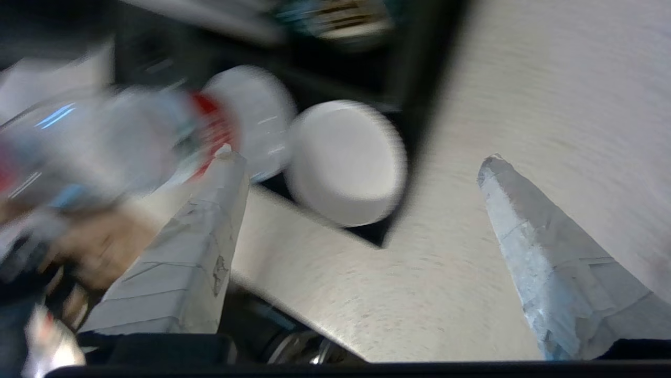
The surface at (109,150): less than 5 in from camera? Yes or no?
Answer: no
In this picture, how far from the camera is the surface at (483,323)?
Answer: 10.8 in
How far does the camera sit from the empty coaster at pixel (346,163)?
Answer: 10.9 in
From the camera's point of view, which is nearer: the surface at (118,165) or the surface at (119,66)?
Answer: the surface at (118,165)
farther from camera: the surface at (623,103) than the surface at (378,134)? Yes or no?
Answer: no
What is the Euclidean distance between the surface at (388,353) and the empty coaster at pixel (346,163)?
Answer: 7.6 in
